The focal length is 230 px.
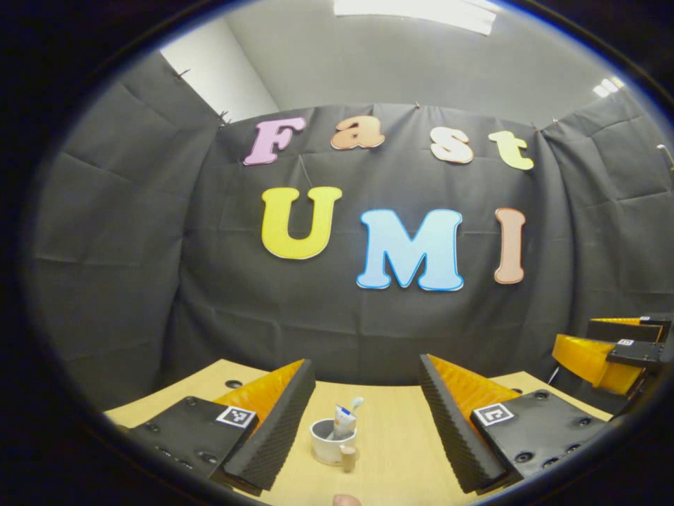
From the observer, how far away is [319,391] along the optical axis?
0.597 meters

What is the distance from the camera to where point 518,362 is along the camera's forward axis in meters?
0.563

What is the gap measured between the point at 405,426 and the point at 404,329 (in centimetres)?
40.0

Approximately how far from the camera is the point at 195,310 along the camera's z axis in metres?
0.872

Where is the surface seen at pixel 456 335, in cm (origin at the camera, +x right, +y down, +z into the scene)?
(42.9, 34.7, 68.9)

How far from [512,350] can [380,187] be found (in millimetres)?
913

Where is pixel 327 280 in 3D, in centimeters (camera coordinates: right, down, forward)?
(-3.6, 11.1, 80.9)

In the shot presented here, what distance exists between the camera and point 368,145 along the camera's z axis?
2.842ft

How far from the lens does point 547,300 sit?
538 millimetres

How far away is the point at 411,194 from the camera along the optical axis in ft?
2.631

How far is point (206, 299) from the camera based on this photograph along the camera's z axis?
2.855 feet

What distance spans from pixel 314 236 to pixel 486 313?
72.0 cm

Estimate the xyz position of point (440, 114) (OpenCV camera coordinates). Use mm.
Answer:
(483, -796, 834)

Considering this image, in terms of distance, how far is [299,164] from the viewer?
3.029ft

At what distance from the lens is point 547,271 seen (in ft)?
1.817

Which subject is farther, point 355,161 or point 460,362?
point 355,161

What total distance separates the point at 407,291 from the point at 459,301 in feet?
0.670

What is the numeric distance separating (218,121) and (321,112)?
2.177 ft

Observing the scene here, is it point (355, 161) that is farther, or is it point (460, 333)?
point (355, 161)

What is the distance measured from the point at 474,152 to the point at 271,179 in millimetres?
915

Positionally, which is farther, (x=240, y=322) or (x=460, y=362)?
(x=240, y=322)
